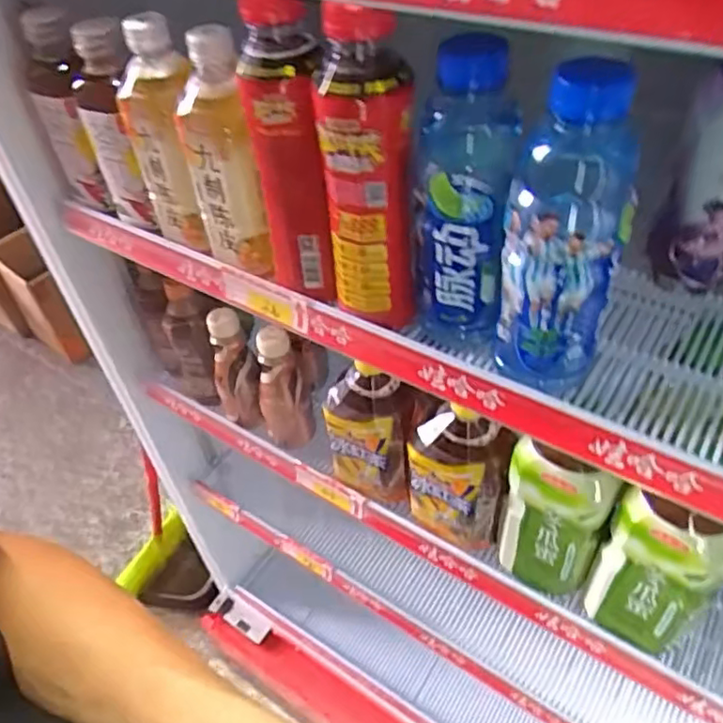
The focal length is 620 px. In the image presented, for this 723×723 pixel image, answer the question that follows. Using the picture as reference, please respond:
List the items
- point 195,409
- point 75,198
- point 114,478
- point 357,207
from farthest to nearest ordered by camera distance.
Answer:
point 114,478
point 195,409
point 75,198
point 357,207

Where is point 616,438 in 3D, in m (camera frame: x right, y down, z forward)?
(0.160, 0.048, 0.392)

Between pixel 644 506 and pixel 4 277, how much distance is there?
7.359ft

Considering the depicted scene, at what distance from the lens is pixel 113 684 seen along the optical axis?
0.338 meters

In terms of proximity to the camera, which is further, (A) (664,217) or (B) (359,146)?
(A) (664,217)

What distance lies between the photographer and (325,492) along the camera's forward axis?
702mm

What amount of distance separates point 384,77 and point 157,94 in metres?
0.209

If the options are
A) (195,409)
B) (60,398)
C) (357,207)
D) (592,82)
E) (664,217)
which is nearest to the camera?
(592,82)

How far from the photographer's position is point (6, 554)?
1.240 ft

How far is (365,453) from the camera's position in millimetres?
614

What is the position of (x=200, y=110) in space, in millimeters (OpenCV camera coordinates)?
(-117, -183, 453)

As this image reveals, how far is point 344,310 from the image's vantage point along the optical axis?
486 millimetres

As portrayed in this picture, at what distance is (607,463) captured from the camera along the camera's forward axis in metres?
0.403

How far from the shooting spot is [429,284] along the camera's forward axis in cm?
44.8

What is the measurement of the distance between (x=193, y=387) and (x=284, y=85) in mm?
473

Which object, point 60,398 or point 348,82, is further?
point 60,398

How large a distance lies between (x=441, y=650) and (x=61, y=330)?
1820 mm

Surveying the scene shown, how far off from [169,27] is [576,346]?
380 mm

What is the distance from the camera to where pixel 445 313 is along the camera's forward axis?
1.482 feet

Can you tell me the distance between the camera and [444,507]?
597 mm

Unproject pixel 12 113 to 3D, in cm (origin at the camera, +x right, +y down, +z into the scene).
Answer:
(-33.1, -23.5, 59.1)

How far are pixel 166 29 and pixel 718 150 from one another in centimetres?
40.3

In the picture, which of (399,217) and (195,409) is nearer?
(399,217)
